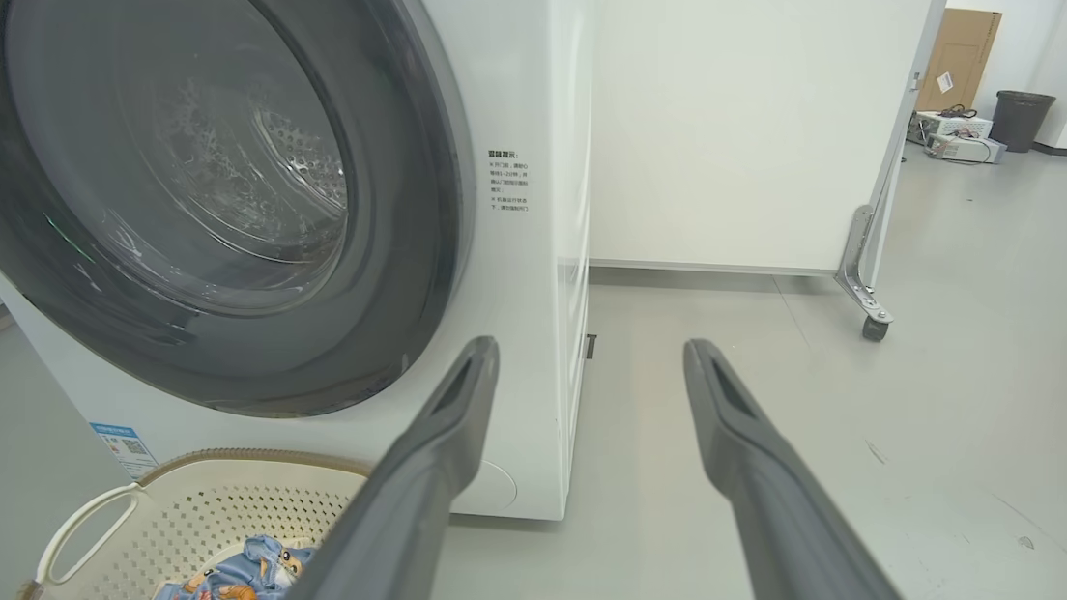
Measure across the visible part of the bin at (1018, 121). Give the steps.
Real size ≈ 22.5 cm
Edges: (992, 117), (1040, 125)
Size in pixels = √((1040 - 992)² + (125 - 117)²) = 49 px
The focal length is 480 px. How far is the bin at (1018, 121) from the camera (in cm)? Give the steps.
Distance from the camera = focal length · real size / size in pixels = 480 · 22.5 / 49 = 220.4 cm
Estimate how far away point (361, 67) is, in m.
0.271
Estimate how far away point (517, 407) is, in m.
0.455
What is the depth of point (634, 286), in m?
1.099
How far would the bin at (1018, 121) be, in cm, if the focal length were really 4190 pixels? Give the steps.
Distance from the camera = focal length · real size / size in pixels = 4190 · 22.5 / 49 = 1924.0 cm
